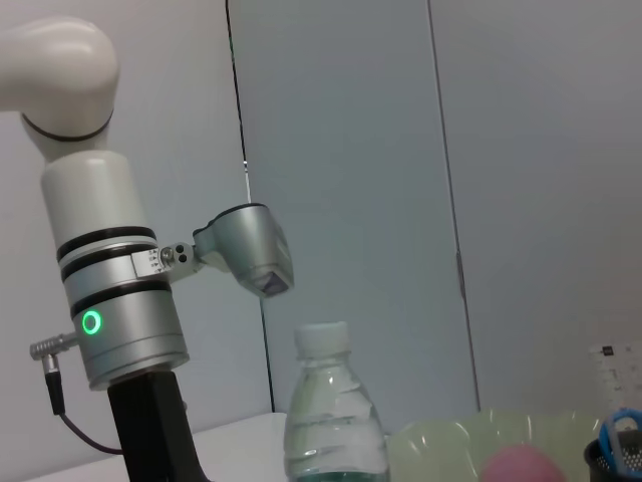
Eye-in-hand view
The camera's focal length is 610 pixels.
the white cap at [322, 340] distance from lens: 0.341 m
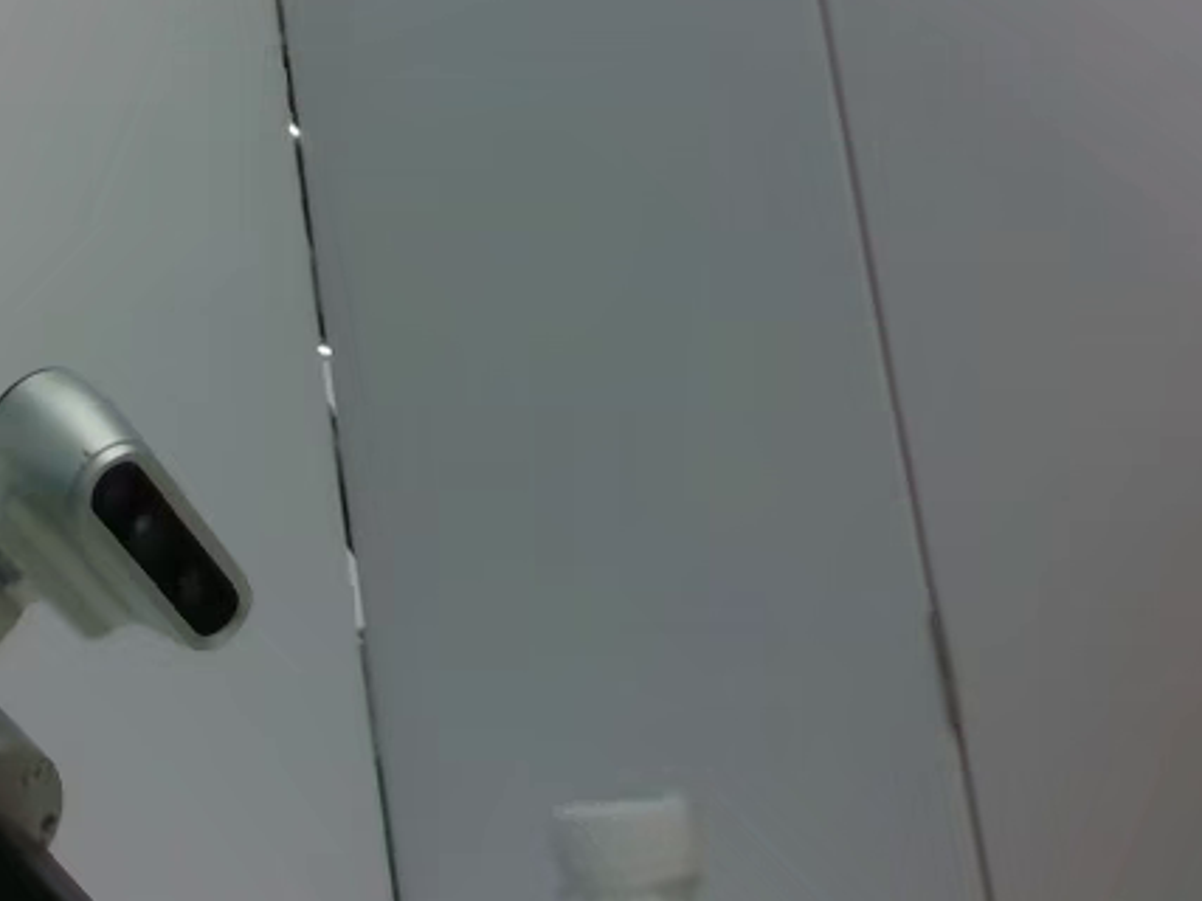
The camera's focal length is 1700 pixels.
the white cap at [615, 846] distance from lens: 0.379 m
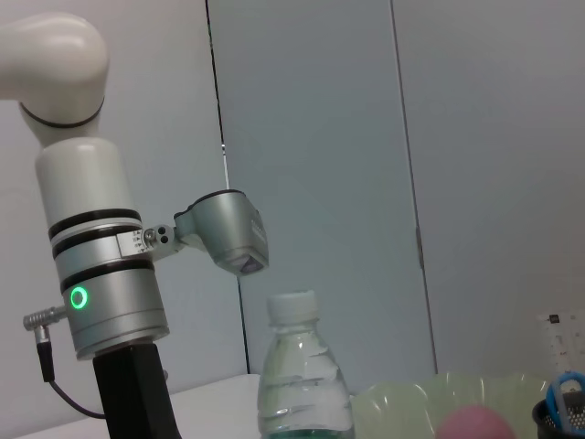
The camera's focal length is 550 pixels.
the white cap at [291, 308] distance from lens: 0.339 m
